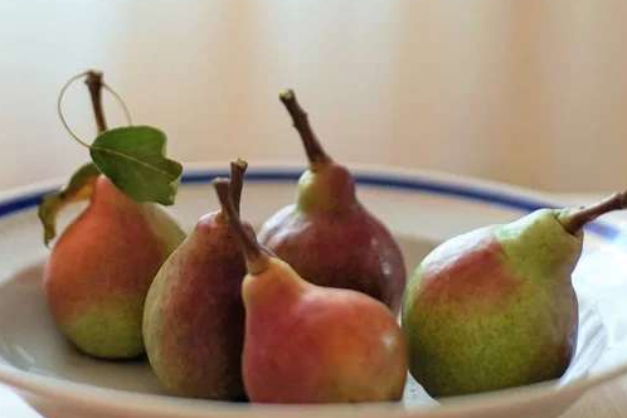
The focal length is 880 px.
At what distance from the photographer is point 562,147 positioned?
1.01 meters

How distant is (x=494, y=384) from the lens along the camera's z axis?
35cm

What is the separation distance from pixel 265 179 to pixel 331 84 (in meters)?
0.36

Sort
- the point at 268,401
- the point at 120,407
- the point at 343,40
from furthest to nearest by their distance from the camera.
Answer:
the point at 343,40 → the point at 268,401 → the point at 120,407

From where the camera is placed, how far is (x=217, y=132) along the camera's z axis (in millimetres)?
962

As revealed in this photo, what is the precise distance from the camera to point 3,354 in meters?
0.39

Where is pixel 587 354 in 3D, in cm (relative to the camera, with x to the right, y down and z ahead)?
(12, 6, 38)

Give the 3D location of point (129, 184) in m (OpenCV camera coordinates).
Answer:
(-0.09, -0.01, 0.41)

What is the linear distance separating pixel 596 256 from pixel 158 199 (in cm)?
24

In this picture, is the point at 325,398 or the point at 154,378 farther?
the point at 154,378

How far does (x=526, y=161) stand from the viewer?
1.01 metres

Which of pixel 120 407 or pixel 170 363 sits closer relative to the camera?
pixel 120 407

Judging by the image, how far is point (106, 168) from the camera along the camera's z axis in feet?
1.35

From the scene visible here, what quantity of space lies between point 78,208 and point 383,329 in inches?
10.7

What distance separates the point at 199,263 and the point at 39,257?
0.57 ft

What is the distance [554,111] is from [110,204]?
2.19ft

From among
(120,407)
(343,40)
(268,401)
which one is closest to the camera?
(120,407)

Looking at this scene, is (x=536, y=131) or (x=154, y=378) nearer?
(x=154, y=378)

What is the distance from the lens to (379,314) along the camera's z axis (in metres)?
0.32

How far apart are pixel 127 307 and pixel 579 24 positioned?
698 millimetres

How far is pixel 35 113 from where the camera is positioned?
942 mm

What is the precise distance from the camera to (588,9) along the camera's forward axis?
0.96 metres

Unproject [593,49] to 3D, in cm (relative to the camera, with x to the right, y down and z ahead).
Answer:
(31, -17, 98)
